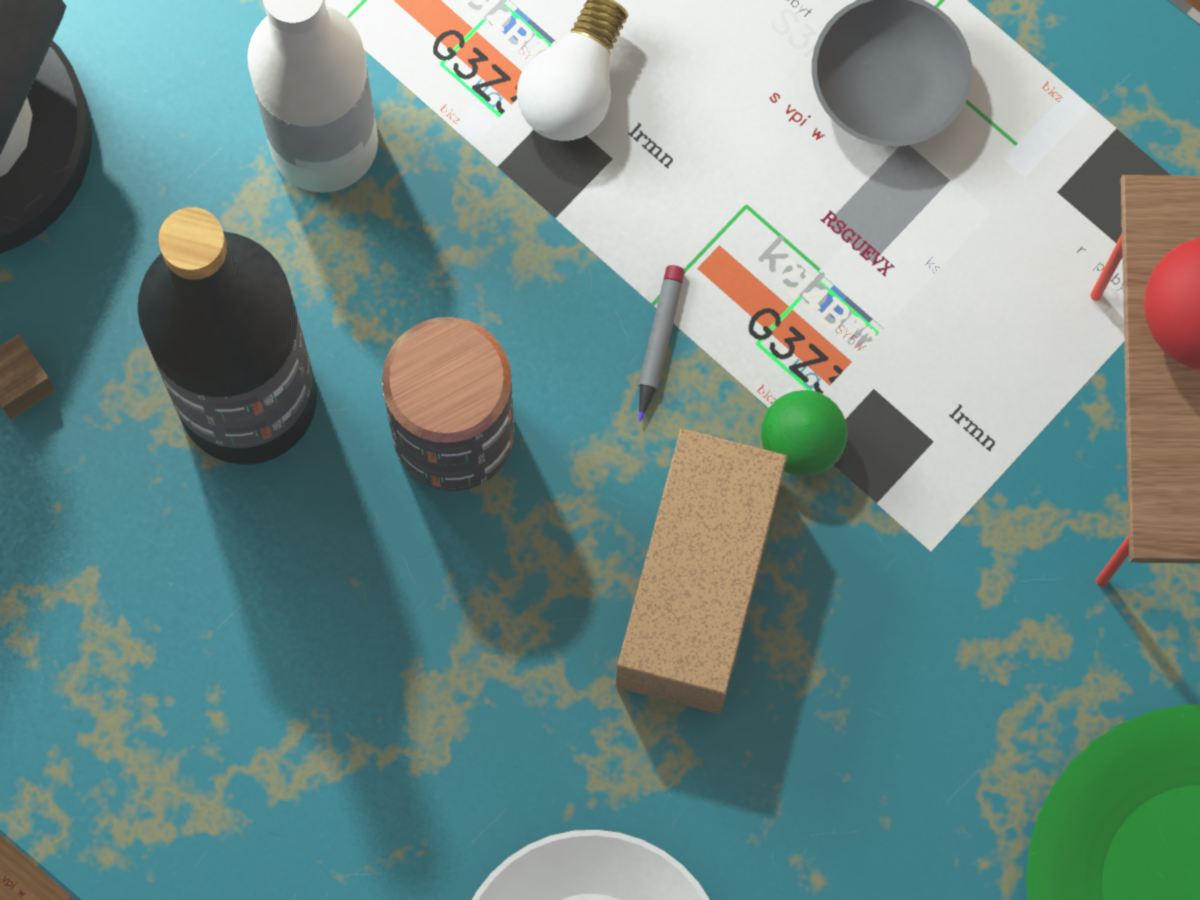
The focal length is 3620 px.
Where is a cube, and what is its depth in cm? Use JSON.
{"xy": [20, 378], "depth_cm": 193.7}
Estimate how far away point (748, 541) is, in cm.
188.1
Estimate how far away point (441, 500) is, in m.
1.95
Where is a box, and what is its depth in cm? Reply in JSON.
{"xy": [700, 571], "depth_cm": 187.7}
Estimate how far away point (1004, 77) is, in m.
2.01
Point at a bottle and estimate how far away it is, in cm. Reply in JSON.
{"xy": [313, 94], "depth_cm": 184.6}
